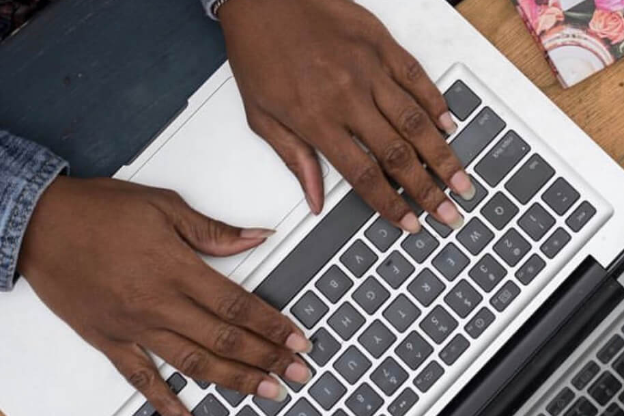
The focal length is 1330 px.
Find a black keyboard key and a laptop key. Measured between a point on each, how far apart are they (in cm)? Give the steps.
Black keyboard key: at (315, 251), depth ≈ 70.5 cm
Laptop key: at (529, 179), depth ≈ 70.5 cm
Offset in the image plane ≈ 12.0 cm
Depth offset = 70.5 − 70.5 = 0.0 cm
Distance = √(offset in the image plane² + depth offset²) = √(12.0² + 0.0²) = 12.0 cm
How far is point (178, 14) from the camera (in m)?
0.751
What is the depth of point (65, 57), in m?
0.746
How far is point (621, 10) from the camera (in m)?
0.731
